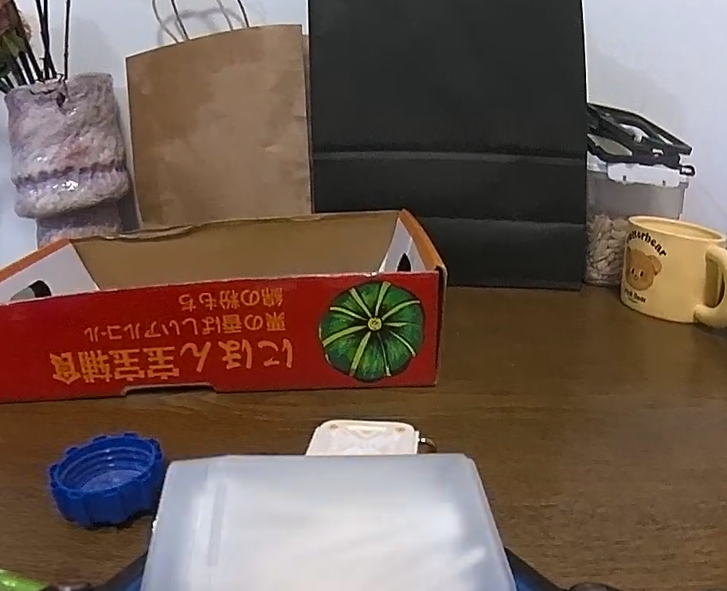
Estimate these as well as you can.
Looking at this photo, what's the depth of the spot at pixel column 392, row 476? Give it in millimetres. Just the number. -> 133
Need depth of the spot at pixel column 121, row 27 from the camera. Give it in millimetres. Just the number. -> 619
distance the spot at pixel column 490, row 67 and the spot at pixel column 606, row 105
Give it in millimetres. Just the number. -> 188
Which is at less depth: the spot at pixel column 248, row 71 or the spot at pixel column 536, row 440? -> spot at pixel column 536, row 440
